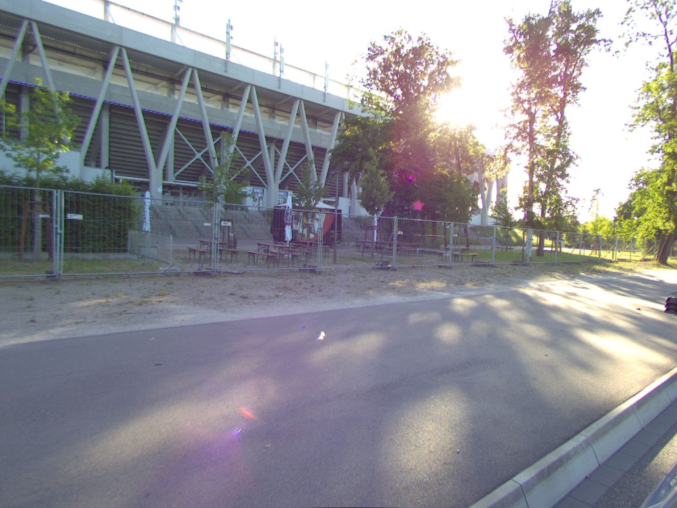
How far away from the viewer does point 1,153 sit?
1464 centimetres

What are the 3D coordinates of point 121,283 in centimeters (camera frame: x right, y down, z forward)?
(-481, 63, 955)

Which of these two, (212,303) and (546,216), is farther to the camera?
(546,216)

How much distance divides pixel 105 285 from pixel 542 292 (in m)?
10.8

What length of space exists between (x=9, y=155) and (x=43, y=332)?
12808mm

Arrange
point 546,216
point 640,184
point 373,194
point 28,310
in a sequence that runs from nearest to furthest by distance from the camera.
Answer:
1. point 28,310
2. point 373,194
3. point 546,216
4. point 640,184

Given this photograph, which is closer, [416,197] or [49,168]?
[49,168]

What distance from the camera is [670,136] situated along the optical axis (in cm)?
3088

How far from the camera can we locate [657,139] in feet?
107

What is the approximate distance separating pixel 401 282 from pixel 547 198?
23.4 meters

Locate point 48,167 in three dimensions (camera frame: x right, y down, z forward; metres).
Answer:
(-8.57, -2.48, 12.79)

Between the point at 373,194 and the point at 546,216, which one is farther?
the point at 546,216

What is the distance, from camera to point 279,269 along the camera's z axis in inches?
546

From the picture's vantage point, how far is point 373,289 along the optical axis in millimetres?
10417

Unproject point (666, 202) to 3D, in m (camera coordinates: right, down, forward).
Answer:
(25.21, -3.80, 31.23)

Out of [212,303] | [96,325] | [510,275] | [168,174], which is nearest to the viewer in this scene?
[96,325]

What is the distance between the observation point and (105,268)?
12.1 m

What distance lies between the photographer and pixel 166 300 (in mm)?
7720

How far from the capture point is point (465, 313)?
768 centimetres

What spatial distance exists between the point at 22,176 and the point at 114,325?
12.7 meters

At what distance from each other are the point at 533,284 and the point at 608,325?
255 inches

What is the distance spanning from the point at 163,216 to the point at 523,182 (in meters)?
36.1

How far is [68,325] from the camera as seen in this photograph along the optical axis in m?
5.68
